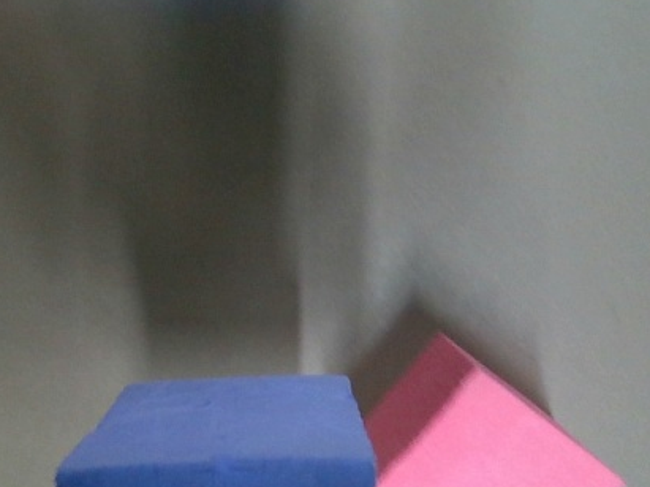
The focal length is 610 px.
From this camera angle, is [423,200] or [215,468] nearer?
[215,468]

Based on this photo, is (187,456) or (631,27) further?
(631,27)

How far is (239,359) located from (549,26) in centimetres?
17.3

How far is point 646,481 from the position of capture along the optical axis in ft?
0.816

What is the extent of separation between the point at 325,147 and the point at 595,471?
0.144 m

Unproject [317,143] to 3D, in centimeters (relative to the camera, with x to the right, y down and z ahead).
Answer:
(-0.4, -3.8, 23.9)

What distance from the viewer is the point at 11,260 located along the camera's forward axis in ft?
0.786

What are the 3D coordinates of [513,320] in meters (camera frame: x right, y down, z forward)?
(0.073, 0.030, 0.244)

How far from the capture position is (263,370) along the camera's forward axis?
9.61 inches

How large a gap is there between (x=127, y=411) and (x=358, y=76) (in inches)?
6.02

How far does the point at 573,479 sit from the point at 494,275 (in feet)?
0.268

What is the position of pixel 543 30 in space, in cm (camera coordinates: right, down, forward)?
(8.0, -7.8, 23.8)

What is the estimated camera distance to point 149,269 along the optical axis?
241mm

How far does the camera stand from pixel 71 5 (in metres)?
0.234

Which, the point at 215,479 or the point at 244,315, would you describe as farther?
the point at 244,315

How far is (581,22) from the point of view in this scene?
0.782 ft

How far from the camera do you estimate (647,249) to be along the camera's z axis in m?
0.243

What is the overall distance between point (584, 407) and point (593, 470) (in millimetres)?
62

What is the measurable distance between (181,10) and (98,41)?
0.112 feet

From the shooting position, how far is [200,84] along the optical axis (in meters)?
0.236

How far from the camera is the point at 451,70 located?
238 mm
